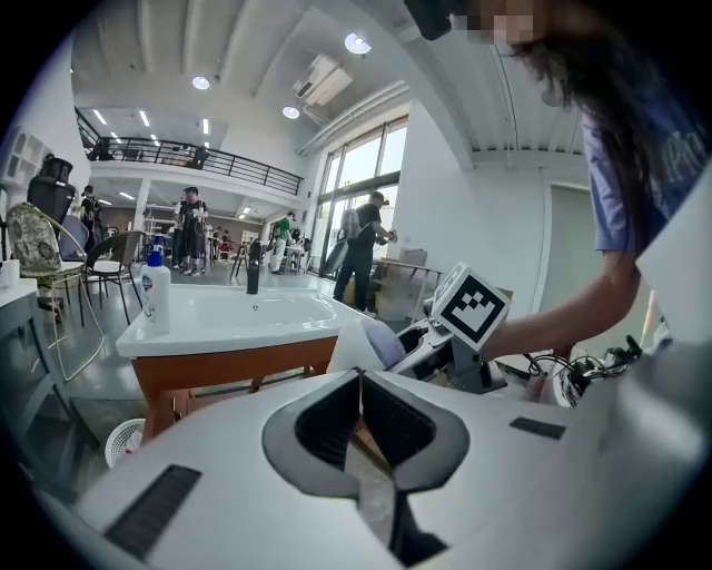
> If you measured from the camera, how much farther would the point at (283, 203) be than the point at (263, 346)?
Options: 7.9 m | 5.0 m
5.0 m
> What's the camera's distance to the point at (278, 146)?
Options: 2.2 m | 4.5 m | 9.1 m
4.5 m
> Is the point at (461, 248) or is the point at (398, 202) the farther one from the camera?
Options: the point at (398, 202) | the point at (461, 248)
the point at (398, 202)
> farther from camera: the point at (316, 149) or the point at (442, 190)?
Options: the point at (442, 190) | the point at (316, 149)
the point at (316, 149)
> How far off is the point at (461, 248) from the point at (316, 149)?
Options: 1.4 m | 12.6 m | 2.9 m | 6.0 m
6.0 m
